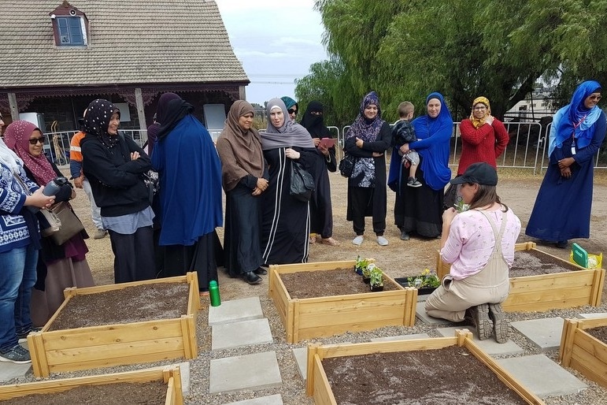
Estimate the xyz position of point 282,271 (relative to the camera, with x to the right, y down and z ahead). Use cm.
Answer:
(-20, 65, 387)

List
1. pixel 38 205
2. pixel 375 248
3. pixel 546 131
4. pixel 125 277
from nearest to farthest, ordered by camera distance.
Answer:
pixel 38 205
pixel 125 277
pixel 375 248
pixel 546 131

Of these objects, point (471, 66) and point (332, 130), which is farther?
point (332, 130)

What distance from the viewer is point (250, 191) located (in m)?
4.14

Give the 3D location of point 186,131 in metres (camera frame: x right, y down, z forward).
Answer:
(-1.04, -0.63, 3.62)

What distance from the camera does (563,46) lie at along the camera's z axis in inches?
338

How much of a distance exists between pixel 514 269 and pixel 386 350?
1940 millimetres

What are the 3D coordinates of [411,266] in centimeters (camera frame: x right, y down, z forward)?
(123, 73, 464)

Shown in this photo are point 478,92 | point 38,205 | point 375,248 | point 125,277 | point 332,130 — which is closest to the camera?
point 38,205

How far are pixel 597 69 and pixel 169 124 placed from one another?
991 cm

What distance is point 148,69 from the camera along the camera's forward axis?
1462 centimetres

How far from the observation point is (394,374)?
2414 millimetres

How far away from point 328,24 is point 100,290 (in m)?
14.3

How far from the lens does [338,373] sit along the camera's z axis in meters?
2.41

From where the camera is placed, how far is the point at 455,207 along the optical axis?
3.65 meters

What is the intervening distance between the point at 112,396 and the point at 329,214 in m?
3.53

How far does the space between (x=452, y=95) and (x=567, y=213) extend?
8.89 metres

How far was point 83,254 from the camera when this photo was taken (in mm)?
3578

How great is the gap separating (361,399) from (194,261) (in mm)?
2234

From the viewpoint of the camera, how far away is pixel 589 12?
840 centimetres

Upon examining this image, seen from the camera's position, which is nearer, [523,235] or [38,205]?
[38,205]

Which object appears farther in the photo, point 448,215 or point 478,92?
point 478,92

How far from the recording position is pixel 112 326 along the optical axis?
2779 millimetres
